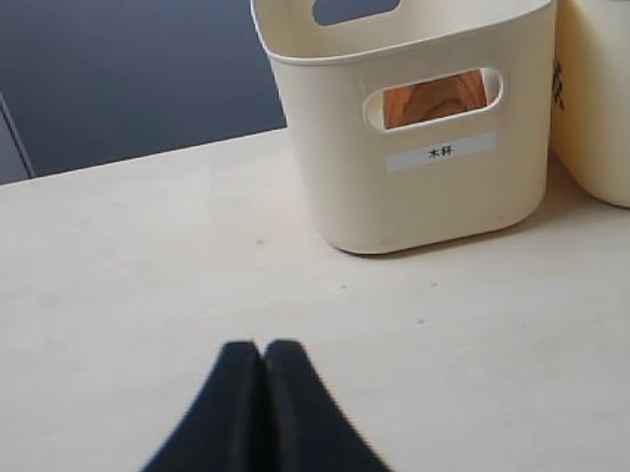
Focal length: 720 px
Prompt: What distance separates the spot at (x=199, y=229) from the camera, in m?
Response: Around 0.586 m.

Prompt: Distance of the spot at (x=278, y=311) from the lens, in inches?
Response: Around 18.8 in.

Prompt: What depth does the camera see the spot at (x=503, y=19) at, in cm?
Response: Around 43.0 cm.

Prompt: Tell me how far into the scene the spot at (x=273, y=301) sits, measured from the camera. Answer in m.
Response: Around 0.489 m.

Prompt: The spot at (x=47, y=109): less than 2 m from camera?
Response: Yes.

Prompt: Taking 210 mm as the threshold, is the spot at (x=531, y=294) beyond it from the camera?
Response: Yes.

